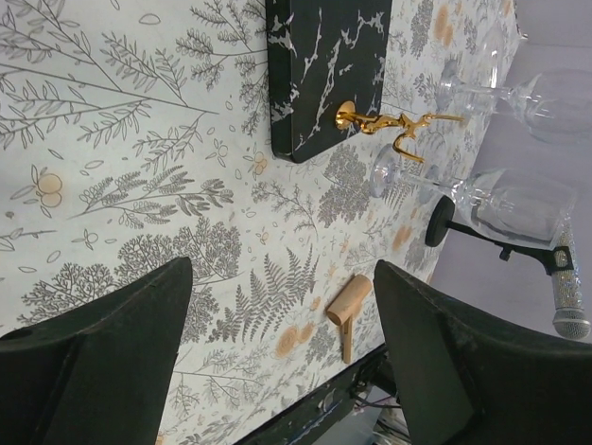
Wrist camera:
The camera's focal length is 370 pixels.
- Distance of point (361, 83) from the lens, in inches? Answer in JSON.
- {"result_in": 12.6}
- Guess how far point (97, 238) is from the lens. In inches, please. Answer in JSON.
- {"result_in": 7.7}
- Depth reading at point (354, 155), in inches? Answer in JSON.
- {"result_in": 15.6}
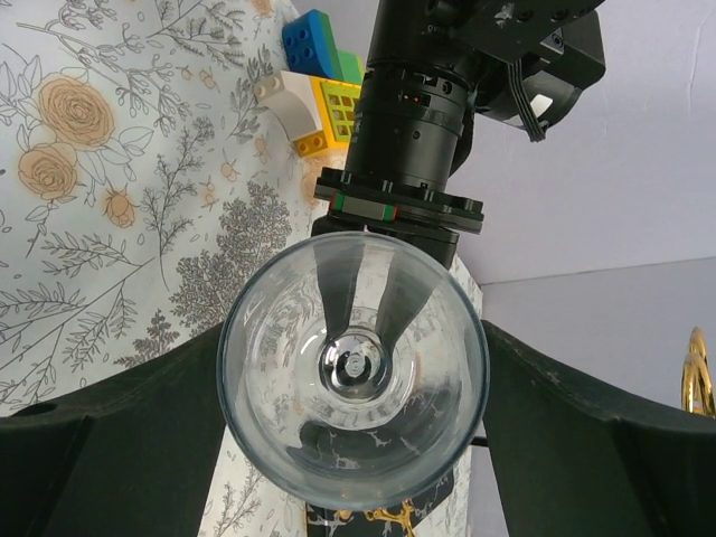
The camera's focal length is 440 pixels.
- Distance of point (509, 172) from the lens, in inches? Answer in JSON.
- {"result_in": 23.6}
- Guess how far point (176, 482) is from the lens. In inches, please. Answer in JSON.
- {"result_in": 3.8}
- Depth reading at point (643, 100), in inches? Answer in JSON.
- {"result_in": 18.7}
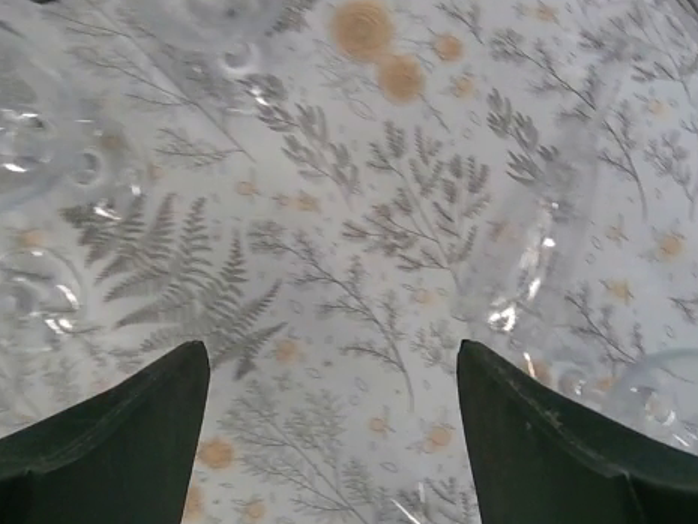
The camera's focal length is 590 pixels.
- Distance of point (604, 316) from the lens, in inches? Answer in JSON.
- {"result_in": 15.7}
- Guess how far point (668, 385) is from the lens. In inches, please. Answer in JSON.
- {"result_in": 15.8}
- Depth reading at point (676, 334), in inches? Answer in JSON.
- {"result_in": 15.8}
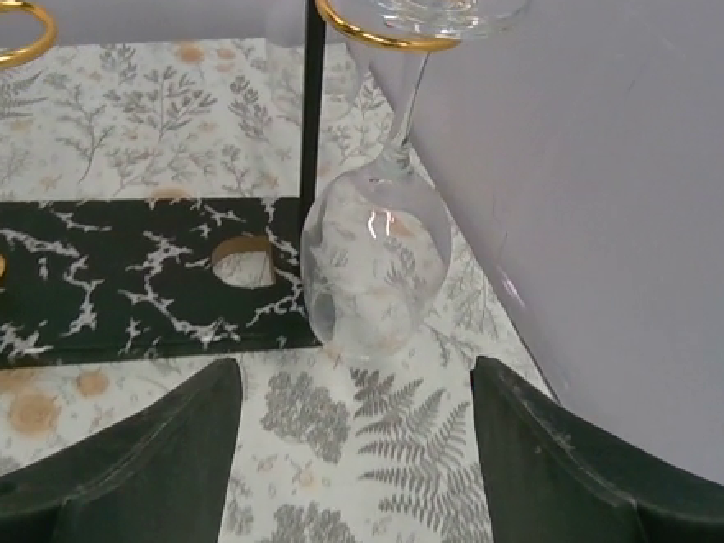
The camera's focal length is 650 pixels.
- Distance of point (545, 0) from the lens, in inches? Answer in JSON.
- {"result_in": 18.0}
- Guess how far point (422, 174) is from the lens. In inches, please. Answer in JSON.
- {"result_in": 24.6}
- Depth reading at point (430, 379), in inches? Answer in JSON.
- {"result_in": 18.7}
